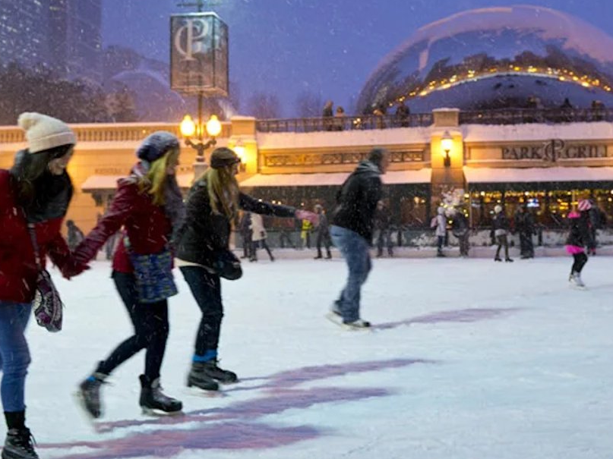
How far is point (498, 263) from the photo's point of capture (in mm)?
16793

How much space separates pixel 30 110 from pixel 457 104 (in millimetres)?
24996

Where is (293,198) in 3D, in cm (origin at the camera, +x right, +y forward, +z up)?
(-46, 2934, 112)

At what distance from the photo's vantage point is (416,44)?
39.1 meters

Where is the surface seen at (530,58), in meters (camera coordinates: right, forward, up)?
(9.93, 35.42, 7.61)

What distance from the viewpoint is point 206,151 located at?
3003 cm

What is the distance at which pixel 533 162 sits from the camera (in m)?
28.5

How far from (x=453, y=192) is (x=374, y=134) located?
14.7ft

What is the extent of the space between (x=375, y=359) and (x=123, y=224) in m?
2.35

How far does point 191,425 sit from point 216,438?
0.93 feet

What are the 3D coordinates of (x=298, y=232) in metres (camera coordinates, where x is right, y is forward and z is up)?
(-0.22, 21.81, -0.08)

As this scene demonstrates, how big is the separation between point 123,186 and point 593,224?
56.9ft

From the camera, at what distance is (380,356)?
18.6ft

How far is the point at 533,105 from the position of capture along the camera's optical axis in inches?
1282

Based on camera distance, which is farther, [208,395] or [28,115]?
[208,395]

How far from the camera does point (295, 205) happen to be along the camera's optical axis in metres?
29.5

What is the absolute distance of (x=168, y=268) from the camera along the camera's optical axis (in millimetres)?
3920

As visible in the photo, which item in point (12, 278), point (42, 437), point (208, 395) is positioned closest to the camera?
point (12, 278)

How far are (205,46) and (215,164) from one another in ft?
40.4

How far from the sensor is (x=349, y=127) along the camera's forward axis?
103 ft

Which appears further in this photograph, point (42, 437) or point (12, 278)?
point (42, 437)

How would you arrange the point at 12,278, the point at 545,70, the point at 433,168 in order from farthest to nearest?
the point at 545,70 > the point at 433,168 > the point at 12,278

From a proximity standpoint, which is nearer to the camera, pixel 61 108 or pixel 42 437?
pixel 42 437
